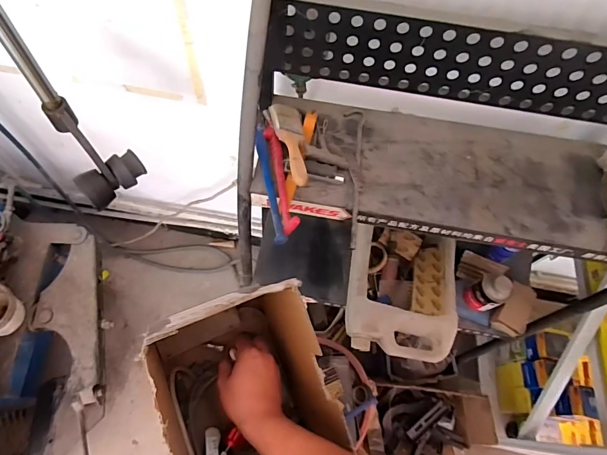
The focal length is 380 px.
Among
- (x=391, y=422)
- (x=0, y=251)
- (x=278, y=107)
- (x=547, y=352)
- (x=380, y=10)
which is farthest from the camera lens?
(x=391, y=422)

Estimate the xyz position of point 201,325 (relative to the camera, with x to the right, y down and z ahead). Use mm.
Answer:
(-155, 146, 568)

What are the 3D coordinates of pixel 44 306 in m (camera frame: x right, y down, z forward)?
(-0.716, 0.216, 1.008)

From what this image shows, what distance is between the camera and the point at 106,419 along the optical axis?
99.2cm

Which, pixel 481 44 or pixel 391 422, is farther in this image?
pixel 391 422

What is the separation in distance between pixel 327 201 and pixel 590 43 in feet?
1.305

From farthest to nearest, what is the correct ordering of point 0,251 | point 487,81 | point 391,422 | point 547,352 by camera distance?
point 391,422 → point 547,352 → point 0,251 → point 487,81

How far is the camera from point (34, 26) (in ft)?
2.293

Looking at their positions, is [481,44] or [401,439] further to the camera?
[401,439]

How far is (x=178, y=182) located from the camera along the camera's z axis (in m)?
1.267

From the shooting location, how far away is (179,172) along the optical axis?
1247mm

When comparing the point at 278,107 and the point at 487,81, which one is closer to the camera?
the point at 487,81

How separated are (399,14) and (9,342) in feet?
3.744

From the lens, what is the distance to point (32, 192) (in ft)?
4.144

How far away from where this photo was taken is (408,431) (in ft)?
3.911

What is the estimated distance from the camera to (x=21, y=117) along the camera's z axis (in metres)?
0.993

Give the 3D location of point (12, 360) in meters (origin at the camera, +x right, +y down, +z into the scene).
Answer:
(-0.744, 0.339, 0.929)

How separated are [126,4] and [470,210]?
0.695m

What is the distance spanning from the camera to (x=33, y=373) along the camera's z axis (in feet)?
3.481

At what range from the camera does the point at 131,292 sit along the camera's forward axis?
1378mm

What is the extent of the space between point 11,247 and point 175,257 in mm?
544

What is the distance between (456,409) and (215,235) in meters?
0.997

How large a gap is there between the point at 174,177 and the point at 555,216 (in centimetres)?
104.2
